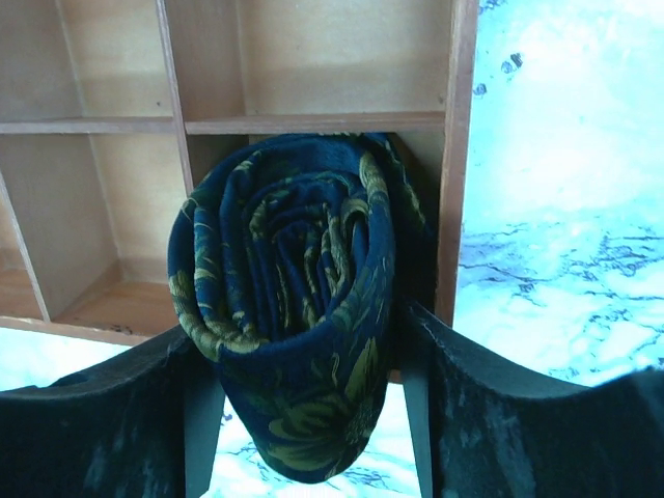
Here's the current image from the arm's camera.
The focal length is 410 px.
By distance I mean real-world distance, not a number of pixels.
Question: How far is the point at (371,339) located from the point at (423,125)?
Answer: 0.060 metres.

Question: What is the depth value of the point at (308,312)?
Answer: 0.111 metres.

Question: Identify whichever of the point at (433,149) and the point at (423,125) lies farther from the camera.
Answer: The point at (433,149).

